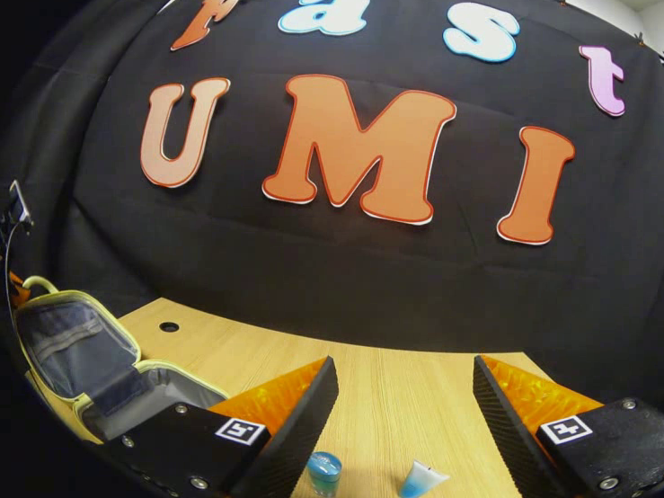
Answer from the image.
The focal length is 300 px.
Question: Could you estimate how far the wooden table located at (399, 386) is from the camera? (Use "missing" if it's out of view.)
Answer: 56.5 cm

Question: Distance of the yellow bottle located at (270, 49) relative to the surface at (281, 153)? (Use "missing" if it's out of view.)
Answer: missing

